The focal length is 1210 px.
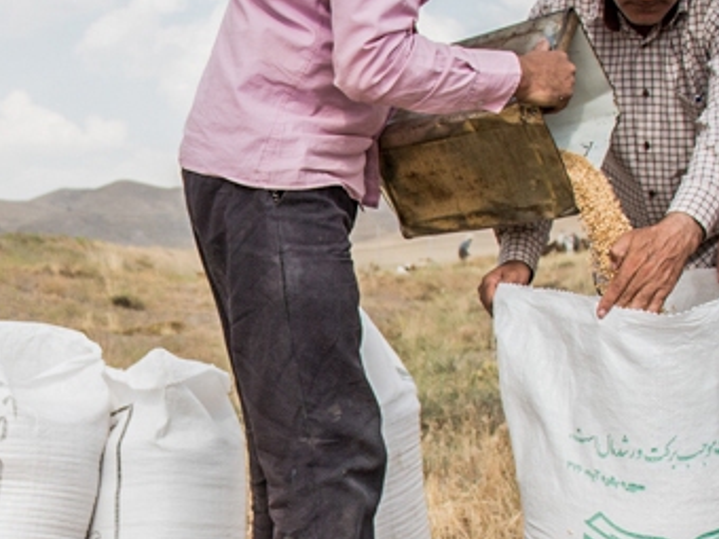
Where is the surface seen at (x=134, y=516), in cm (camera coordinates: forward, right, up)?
(277, -52, -58)

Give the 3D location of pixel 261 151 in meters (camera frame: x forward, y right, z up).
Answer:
(2.16, -0.18, 0.21)

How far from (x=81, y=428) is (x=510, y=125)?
1231 mm

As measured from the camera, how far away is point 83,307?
14033 millimetres

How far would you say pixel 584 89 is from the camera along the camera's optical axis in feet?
7.41

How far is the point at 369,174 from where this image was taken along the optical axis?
230 cm

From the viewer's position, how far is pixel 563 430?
2.17 m

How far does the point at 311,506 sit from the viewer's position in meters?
2.19

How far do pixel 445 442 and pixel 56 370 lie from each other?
7.67 feet

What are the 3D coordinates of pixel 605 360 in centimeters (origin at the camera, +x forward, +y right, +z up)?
(212, 39, -15)

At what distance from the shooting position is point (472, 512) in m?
3.47

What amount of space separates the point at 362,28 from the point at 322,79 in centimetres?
17

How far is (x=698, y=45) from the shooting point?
2350 millimetres

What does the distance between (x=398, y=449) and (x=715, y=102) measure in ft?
3.31

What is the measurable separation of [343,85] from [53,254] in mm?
21283

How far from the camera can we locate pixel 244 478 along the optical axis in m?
2.94

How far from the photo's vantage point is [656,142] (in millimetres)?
2428

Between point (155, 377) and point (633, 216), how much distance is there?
1098mm
